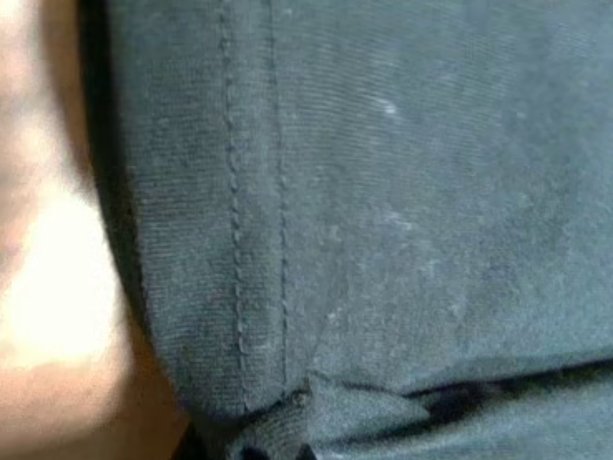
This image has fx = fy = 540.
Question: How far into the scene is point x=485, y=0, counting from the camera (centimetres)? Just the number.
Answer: 11.4

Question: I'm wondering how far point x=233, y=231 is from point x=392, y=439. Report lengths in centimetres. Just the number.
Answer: 5.6

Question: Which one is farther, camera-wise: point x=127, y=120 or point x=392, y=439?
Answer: point x=392, y=439

